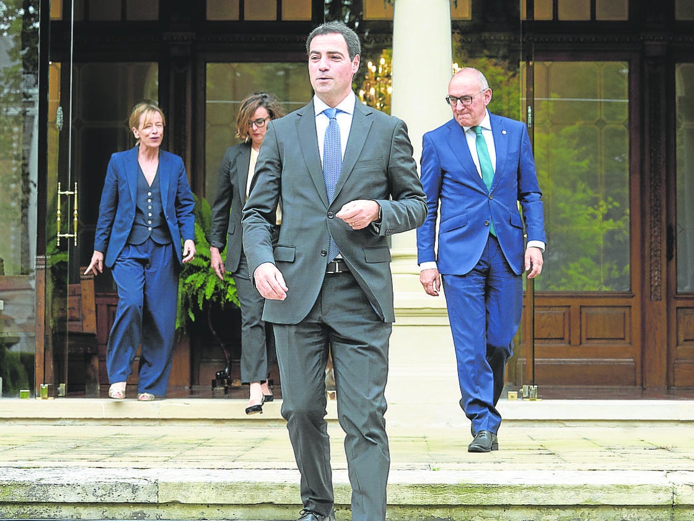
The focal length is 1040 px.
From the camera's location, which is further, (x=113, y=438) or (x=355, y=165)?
(x=113, y=438)

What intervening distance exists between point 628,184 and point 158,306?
500cm

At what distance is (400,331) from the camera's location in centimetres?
714

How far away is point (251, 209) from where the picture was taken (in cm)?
378

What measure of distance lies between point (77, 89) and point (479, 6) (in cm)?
435

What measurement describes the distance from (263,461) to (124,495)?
0.78 m

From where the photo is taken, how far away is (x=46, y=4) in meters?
7.71

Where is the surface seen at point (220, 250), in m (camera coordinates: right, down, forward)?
(-0.88, -0.07, 7.20)

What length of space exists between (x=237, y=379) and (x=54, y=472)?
521cm

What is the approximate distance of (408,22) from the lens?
7.45 meters

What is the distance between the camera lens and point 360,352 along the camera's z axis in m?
3.63

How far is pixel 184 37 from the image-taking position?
994 cm

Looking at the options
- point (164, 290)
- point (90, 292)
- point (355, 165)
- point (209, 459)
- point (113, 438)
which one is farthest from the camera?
point (90, 292)

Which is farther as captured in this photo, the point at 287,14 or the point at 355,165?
the point at 287,14

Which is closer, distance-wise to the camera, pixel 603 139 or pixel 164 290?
pixel 164 290

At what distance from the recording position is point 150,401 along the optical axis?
7.11m

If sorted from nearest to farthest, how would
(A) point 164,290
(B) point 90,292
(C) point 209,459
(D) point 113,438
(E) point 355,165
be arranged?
(E) point 355,165 < (C) point 209,459 < (D) point 113,438 < (A) point 164,290 < (B) point 90,292

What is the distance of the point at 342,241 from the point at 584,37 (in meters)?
7.08

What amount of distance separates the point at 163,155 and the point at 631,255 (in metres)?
4.83

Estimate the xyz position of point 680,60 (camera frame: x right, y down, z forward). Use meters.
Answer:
(3.20, -1.92, 10.02)

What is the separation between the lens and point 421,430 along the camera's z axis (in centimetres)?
676

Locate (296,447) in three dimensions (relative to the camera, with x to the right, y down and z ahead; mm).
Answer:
(-182, 674, 3761)

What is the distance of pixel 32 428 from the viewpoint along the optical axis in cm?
688
